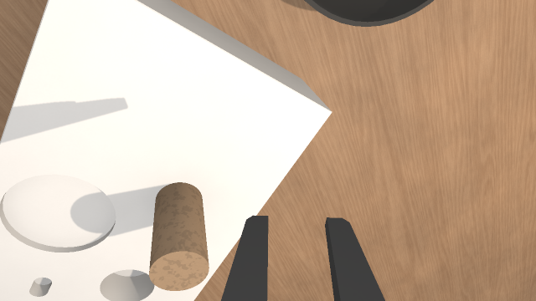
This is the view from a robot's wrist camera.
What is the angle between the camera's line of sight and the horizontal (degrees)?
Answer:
56°.
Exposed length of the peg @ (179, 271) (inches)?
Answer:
2 inches.
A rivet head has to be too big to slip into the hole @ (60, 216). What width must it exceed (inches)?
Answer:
2 inches.
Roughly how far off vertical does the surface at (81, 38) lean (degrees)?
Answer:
90°.
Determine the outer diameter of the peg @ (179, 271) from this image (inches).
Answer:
1 inch.
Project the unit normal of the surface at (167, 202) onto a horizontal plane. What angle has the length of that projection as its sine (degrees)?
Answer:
90°.
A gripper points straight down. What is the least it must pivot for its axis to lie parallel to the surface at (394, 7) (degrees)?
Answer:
17°.
